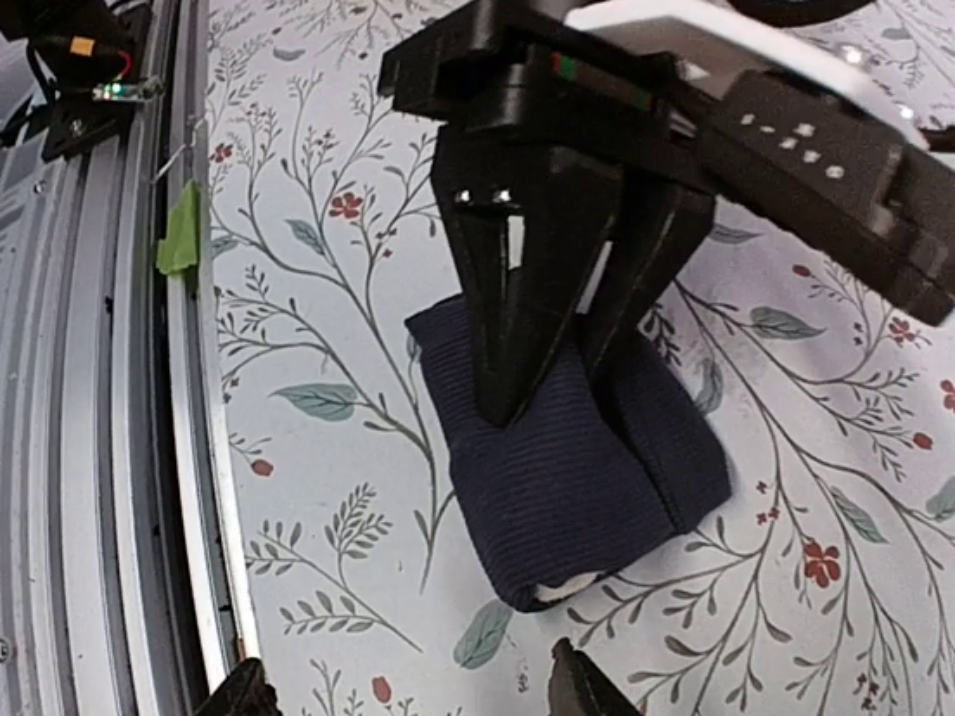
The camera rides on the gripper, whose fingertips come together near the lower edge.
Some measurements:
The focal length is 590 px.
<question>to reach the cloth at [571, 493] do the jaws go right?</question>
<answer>yes</answer>
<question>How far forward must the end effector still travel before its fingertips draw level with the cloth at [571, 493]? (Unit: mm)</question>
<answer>57 mm</answer>
